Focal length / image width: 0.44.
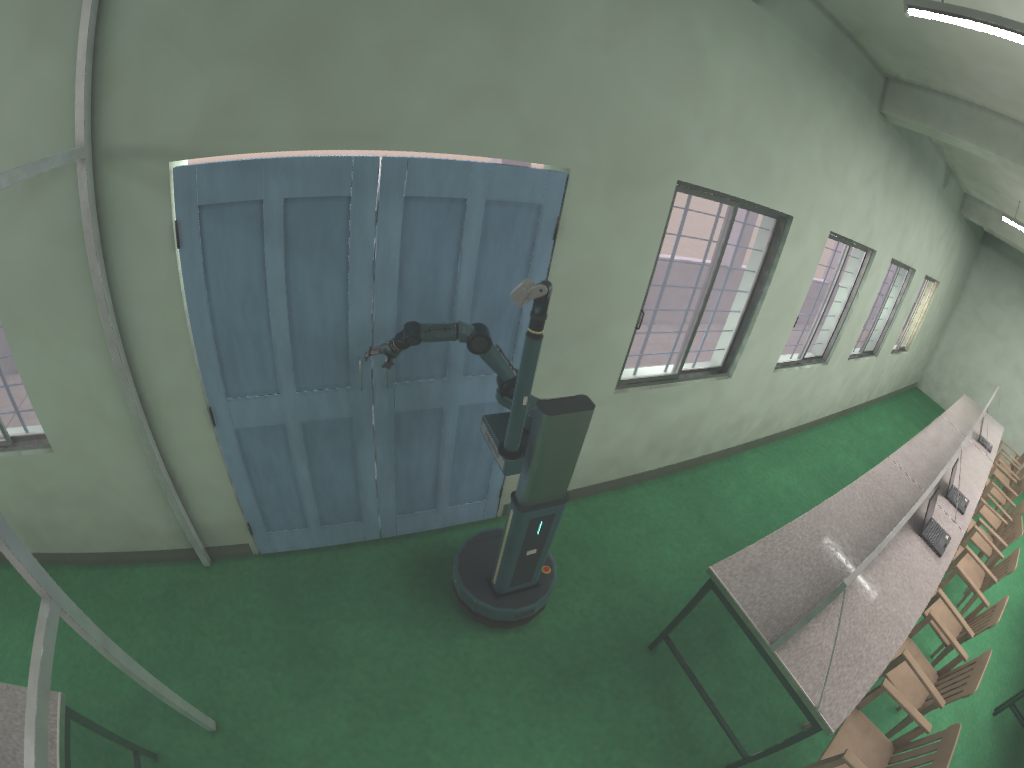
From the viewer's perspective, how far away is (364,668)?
1.732 m

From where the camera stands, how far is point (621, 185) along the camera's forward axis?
1.722 m

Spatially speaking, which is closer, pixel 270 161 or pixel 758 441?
pixel 270 161

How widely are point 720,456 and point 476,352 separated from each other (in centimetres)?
282.7

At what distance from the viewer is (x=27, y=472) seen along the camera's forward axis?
1.220 m

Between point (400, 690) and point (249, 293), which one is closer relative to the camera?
point (249, 293)

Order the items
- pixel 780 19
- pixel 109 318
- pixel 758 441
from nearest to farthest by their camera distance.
pixel 109 318 → pixel 780 19 → pixel 758 441

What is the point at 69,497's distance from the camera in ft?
4.598

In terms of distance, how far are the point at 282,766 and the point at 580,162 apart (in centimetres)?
281.3

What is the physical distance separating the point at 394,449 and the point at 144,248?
140.7cm

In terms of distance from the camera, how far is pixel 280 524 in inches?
80.44

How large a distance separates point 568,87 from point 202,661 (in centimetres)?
297.6

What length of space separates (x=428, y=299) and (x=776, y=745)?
94.12 inches

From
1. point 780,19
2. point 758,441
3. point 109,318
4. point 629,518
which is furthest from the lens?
point 758,441

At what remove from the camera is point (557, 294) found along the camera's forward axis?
75.73 inches

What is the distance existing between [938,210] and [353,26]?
18.962 feet

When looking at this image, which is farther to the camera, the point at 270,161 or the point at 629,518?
the point at 629,518

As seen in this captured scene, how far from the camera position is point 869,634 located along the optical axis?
1.330 metres

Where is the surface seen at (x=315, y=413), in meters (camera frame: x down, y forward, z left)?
(0.125, 1.767, 0.833)

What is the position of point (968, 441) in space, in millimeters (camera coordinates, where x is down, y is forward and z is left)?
(645, 3102, -5122)

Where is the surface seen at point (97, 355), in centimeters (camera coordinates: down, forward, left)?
(-11.1, 120.3, 160.9)

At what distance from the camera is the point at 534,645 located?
199.6cm

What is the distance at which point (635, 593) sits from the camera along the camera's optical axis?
7.662 feet
